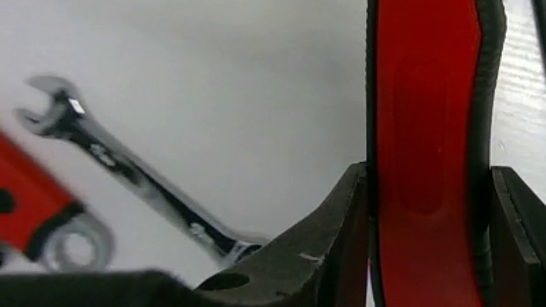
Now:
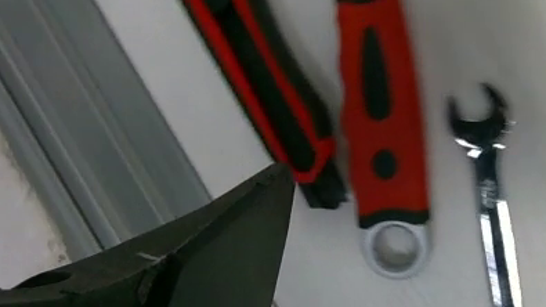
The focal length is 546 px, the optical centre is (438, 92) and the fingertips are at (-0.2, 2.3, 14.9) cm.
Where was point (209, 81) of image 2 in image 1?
out of view
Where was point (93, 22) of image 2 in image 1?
out of view
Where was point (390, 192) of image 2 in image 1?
[27, 215]
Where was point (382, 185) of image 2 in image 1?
[15, 216]
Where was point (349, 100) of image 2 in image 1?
out of view
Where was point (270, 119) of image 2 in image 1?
out of view
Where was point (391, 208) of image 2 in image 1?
[38, 225]
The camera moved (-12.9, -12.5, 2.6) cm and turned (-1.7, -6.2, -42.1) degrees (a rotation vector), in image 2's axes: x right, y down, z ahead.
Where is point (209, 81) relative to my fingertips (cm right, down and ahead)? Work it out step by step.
In image 1: out of view, so can't triangulate
Depth ≈ 26.0 cm
Right of the camera = (x - centre x) * depth / focal length = (209 - 438) * 26.0 / 546 = -10.9 cm
Down from the camera = (y - centre y) * depth / focal length = (81 - 92) * 26.0 / 546 = -0.5 cm
From the fingertips = (right, down, depth) - fingertips = (-10.9, -0.5, 26.0) - (-0.2, 2.3, 14.9) = (-10.7, -2.8, 11.1) cm
Between the fingers? no
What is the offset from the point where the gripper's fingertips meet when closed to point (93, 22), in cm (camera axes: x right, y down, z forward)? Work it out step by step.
In image 1: out of view, so can't triangulate
Depth ≈ 26.7 cm
Right of the camera ≈ -17.1 cm
Down from the camera ≈ -3.4 cm
From the fingertips = (right, down, depth) - fingertips = (-17.1, -3.4, 26.7) - (-0.2, 2.3, 14.9) = (-16.9, -5.7, 11.8) cm
Between the fingers? no
